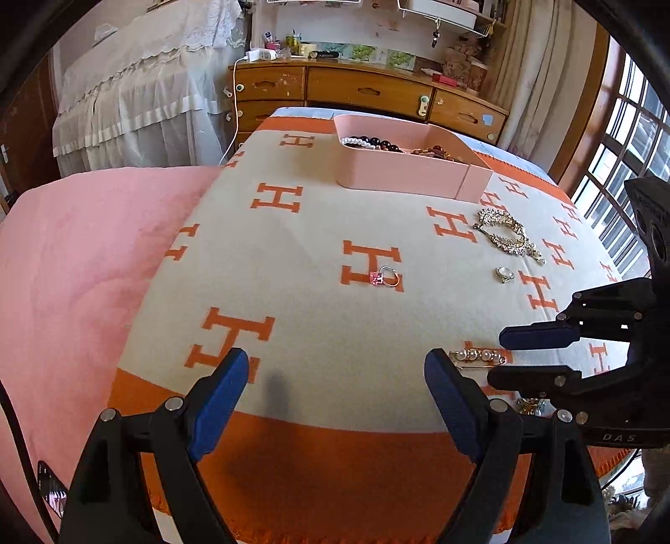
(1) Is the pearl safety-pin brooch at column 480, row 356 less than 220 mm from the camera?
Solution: yes
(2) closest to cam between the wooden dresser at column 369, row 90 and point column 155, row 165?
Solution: wooden dresser at column 369, row 90
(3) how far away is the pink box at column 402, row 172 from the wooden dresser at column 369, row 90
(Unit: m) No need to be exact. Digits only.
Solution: 0.84
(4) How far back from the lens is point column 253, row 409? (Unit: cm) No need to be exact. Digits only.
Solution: 12
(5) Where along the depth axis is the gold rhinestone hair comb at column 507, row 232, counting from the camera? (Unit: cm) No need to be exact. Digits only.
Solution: 24
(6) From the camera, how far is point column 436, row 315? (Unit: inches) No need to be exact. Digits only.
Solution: 7
